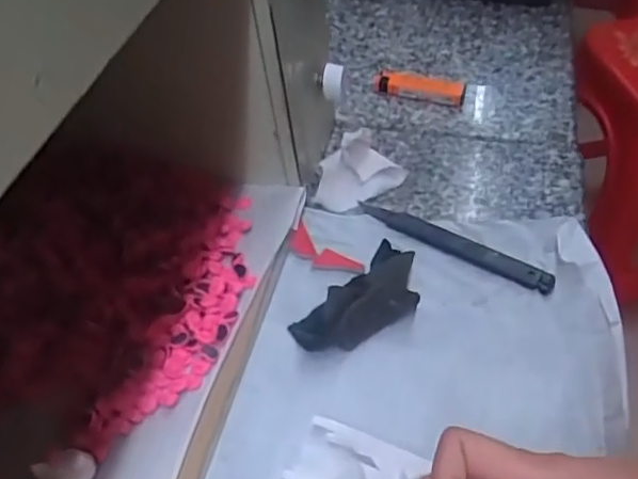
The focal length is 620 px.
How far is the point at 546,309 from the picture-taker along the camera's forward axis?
38.4cm

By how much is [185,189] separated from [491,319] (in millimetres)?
224

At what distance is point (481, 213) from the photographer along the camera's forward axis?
0.450m

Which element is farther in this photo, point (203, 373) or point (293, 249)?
point (293, 249)

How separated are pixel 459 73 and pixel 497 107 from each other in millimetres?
63

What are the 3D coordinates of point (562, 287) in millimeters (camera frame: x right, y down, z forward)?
(159, 31, 388)

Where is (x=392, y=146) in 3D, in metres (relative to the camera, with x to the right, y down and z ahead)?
(0.060, -0.076, 0.509)

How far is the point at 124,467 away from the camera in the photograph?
32.6cm

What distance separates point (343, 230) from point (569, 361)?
0.179m

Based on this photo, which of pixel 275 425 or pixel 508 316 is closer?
pixel 275 425

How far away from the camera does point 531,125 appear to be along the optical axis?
1.730 ft

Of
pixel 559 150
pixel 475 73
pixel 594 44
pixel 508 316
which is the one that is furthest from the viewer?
pixel 594 44

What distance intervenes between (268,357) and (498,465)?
17.7cm

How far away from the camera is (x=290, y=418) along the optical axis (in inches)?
13.69

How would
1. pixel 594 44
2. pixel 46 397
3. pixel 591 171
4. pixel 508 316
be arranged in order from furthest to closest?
pixel 591 171 > pixel 594 44 > pixel 508 316 > pixel 46 397

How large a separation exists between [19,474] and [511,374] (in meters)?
0.269

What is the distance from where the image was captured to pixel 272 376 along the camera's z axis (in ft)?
1.218

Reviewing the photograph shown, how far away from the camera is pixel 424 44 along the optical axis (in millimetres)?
623

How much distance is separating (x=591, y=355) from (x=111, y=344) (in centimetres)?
28.2

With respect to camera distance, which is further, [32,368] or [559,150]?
[559,150]

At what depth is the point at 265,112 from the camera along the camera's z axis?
1.378ft

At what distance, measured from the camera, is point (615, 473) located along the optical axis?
231 mm

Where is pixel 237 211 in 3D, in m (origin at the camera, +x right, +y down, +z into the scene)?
(-0.055, -0.019, 0.439)
